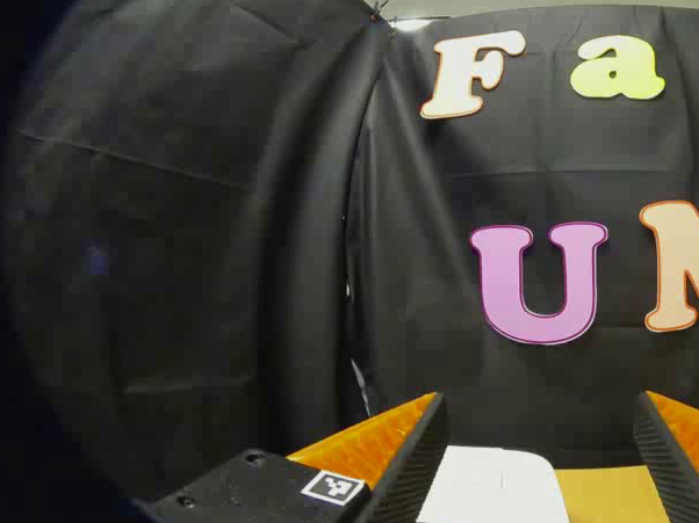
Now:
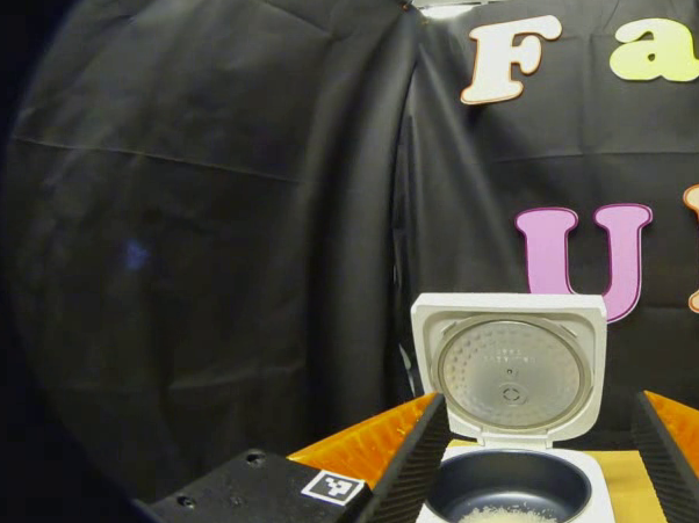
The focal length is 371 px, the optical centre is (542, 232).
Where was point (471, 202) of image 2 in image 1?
[427, 218]
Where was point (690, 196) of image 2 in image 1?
[646, 214]
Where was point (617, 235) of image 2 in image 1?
[571, 254]
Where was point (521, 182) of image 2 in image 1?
[477, 199]
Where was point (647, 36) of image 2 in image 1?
[609, 53]
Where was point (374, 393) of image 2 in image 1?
[328, 408]
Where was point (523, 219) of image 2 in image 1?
[477, 237]
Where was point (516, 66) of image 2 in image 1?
[477, 81]
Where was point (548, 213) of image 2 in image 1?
[503, 231]
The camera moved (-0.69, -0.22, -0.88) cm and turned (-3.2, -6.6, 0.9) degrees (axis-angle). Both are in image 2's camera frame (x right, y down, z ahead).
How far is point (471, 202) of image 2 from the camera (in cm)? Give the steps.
Same point in image 1: (427, 218)
Lens distortion: small
Corrected for the turn = (427, 218) rotated by (3.2, 6.6, -0.9) degrees = (472, 199)
Disparity in y = 199 - 202 = -3 px, too small to triangulate
Depth ≈ 87.3 cm
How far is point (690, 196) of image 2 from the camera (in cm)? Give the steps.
Same point in image 1: (646, 214)
Lens distortion: too large to triangulate
Depth ≈ 70.3 cm
